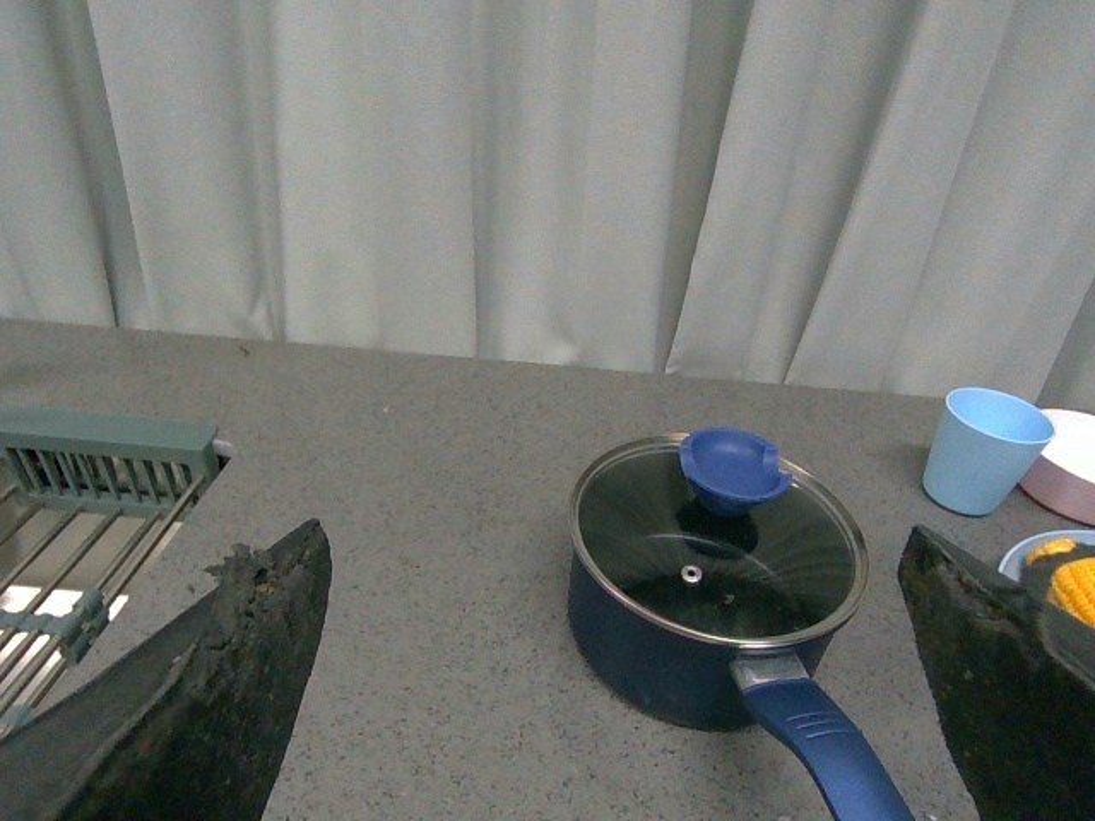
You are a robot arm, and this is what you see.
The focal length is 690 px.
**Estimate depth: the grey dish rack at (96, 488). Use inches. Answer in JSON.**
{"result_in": 24.0}

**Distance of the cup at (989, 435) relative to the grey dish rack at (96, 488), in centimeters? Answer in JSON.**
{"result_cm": 74.5}

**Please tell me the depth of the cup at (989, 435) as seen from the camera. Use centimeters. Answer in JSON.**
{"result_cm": 50.5}

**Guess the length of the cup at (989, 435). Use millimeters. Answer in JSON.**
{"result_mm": 105}

